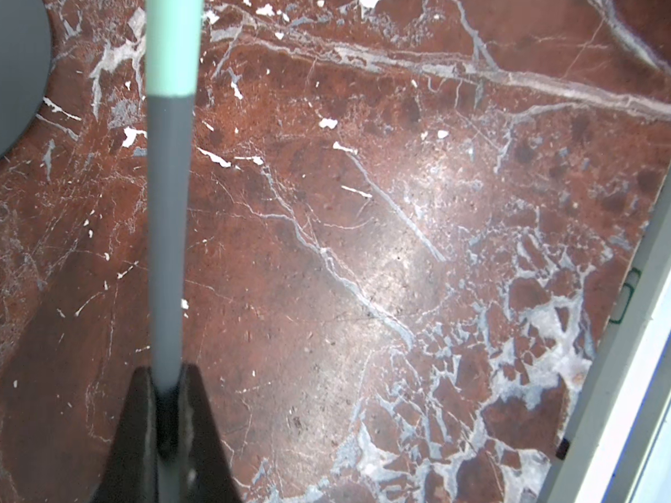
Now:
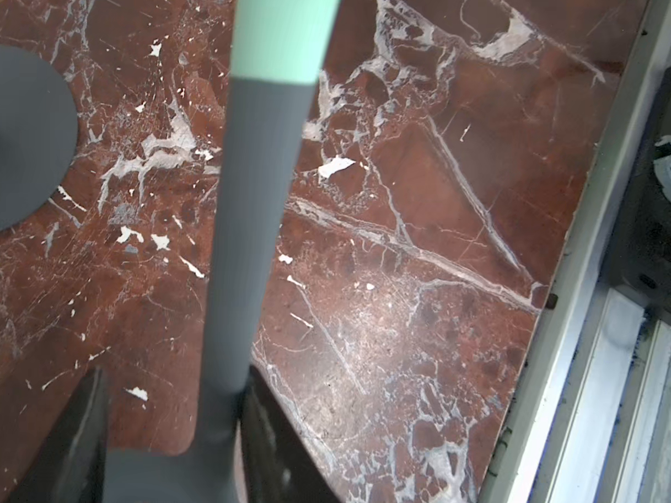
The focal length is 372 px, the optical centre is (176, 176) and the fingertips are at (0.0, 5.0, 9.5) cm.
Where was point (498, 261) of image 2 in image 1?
[624, 63]
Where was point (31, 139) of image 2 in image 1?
[0, 50]
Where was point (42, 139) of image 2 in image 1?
[12, 47]
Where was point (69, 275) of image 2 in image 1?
[78, 194]
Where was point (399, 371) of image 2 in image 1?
[487, 227]
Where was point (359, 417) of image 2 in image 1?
[439, 287]
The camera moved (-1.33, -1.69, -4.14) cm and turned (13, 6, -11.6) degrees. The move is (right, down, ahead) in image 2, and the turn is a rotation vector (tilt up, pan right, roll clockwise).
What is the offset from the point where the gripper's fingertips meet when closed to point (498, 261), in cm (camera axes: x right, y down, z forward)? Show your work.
Same point in image 1: (624, 63)
Lens distortion: small
Without the rotation = (624, 63) rotated by (-13, -6, 11.6) degrees = (538, 234)
Shift in x = 538 − 498 = 40 px
Pixels from centre = 538 − 176 = 362 px
Depth = (focal length × move right − pixels from centre × move ahead) ÷ shift = (372 × (-1.33) − 362 × (-4.14)) ÷ 40 = (-494.76 − (-1498.68)) ÷ 40 = 1003.92 ÷ 40 = 25.1 cm
Right of the camera ≈ 21.8 cm
Down from the camera ≈ 5.3 cm
From the fingertips = (right, down, depth) − fingertips = (21.8, 5.3, 25.1) − (0.0, 5.0, 9.5) = (21.8, 0.3, 15.6) cm
Between the fingers? no
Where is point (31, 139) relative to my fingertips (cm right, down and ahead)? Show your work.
Same point in image 1: (0, 50)
Lens distortion: small
Without the rotation = (0, 50) rotated by (-13, -6, 11.6) degrees = (-17, 99)
Shift in x = -17 − 31 = -48 px
Pixels from centre = -17 − 176 = -193 px
Depth = (focal length × move right − pixels from centre × move ahead) ÷ shift = (372 × (-1.33) − (-193) × (-4.14)) ÷ (-48) = (-494.76 − 799.02) ÷ (-48) = -1293.78 ÷ (-48) = 27.0 cm
Right of the camera ≈ -10.5 cm
Down from the camera ≈ -2.5 cm
From the fingertips = (right, down, depth) − fingertips = (-10.5, -2.5, 27.0) − (0.0, 5.0, 9.5) = (-10.5, -7.5, 17.5) cm
Between the fingers? no
